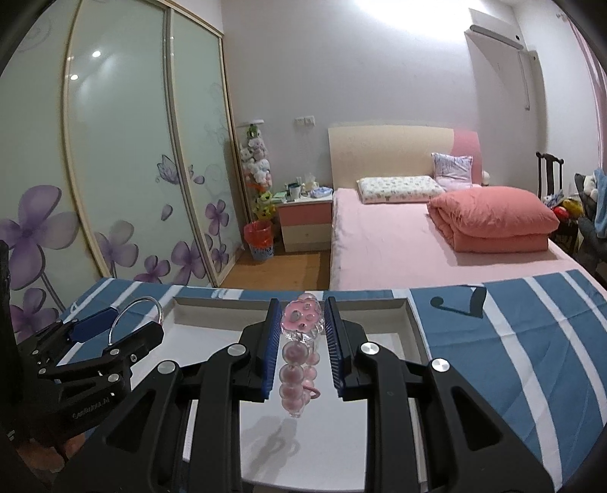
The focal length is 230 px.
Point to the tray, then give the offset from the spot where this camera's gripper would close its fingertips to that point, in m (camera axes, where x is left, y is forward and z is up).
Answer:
(411, 324), offset (-0.116, 0.096, -0.048)

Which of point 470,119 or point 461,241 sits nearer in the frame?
point 461,241

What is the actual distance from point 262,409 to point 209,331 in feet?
0.461

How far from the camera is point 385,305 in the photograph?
10.17 inches

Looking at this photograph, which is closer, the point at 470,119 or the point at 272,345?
the point at 272,345

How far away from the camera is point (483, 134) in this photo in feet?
5.144

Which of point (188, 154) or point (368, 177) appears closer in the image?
point (188, 154)

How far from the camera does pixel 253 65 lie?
1654 millimetres

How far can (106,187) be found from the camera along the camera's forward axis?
0.752m

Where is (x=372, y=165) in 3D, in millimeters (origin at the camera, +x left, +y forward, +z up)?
(-594, 1865, 694)

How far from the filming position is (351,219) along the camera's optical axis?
4.579 ft

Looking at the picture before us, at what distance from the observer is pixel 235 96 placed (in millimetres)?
1810

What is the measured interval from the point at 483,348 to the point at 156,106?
1.641 m

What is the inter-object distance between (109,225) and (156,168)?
18.37 inches

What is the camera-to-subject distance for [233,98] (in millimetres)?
1818

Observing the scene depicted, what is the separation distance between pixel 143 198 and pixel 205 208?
589mm

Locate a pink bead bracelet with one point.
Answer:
[291, 374]

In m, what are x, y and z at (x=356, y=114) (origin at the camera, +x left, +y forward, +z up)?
(-0.458, 1.761, 1.135)

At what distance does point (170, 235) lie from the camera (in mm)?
1229
